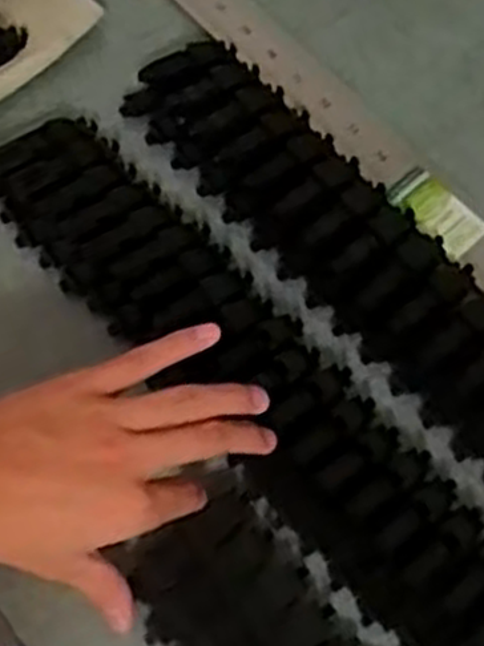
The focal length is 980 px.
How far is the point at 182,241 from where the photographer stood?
57.2cm

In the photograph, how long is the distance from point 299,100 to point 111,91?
0.409 feet

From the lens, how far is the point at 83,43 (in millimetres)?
653

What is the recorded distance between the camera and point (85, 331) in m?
0.574

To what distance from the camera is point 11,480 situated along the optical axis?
0.432 m

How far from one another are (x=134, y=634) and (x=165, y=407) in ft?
0.434

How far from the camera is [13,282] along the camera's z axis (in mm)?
590

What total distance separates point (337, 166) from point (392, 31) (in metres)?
0.123

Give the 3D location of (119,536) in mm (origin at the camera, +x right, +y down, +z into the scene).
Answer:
(-57, 98, 451)

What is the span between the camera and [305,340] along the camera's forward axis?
577 millimetres

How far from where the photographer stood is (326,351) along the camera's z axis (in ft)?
1.852

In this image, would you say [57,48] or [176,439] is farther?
[57,48]

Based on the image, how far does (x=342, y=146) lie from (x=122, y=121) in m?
0.142

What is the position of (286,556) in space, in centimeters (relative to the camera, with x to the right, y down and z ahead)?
(2.3, 12.3, 51.9)

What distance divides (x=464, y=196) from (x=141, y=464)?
0.285 m

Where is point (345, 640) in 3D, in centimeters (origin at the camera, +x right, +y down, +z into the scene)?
(5.3, 16.3, 51.0)

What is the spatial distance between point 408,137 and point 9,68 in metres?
0.263

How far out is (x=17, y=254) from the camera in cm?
59.3

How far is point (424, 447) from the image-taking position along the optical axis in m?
0.548

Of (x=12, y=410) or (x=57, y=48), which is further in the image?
(x=57, y=48)

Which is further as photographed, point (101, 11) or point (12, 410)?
point (101, 11)
